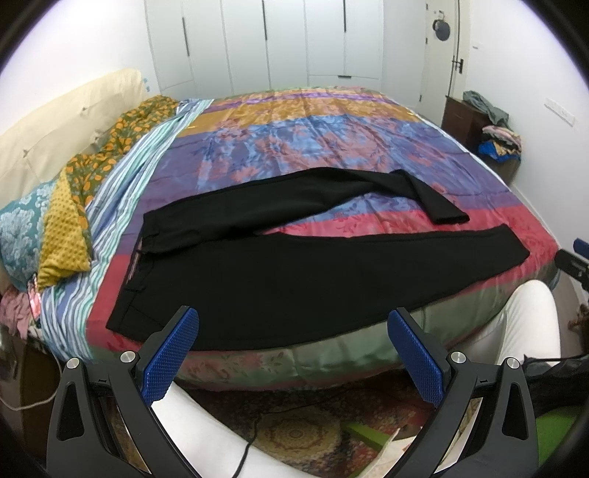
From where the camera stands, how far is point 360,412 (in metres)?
0.562

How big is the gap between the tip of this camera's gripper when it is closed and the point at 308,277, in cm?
25.0

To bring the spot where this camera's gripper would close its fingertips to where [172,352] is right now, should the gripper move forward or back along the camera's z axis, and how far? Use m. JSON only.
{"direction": "back", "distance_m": 0.050}

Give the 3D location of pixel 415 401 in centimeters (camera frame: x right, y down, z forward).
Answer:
(42.5, 54.2, 55.0)

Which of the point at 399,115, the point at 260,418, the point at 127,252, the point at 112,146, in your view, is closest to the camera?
the point at 127,252

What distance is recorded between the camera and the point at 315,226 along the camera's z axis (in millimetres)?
478

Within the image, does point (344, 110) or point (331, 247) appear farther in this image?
point (344, 110)

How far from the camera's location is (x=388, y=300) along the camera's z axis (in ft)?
1.073

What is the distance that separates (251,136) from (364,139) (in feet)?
1.408

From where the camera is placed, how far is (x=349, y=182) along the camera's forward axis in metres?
0.553

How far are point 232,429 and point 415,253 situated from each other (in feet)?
2.440

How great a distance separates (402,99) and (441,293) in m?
3.188

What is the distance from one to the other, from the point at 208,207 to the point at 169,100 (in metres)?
1.398

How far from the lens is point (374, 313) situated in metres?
0.318

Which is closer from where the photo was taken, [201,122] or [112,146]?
[112,146]

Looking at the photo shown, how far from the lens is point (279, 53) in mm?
1675

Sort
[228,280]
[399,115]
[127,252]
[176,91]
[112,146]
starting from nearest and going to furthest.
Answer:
[228,280] < [127,252] < [112,146] < [399,115] < [176,91]

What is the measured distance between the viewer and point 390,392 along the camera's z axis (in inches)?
23.29

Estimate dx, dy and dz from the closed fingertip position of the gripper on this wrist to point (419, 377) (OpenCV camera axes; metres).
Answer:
(0.052, 0.020, -0.061)

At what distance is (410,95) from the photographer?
7.697 ft

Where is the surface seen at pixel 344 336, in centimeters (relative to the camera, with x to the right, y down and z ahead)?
(7.7, 13.6, 30.4)

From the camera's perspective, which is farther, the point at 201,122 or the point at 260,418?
the point at 201,122

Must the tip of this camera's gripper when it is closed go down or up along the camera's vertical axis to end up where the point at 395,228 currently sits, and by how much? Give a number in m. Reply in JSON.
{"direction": "up", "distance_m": 0.065}

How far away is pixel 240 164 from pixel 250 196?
0.604ft

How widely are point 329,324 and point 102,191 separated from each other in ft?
2.594

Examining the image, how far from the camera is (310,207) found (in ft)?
1.653

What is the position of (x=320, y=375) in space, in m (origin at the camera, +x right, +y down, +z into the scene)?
(0.046, 0.208, 0.312)
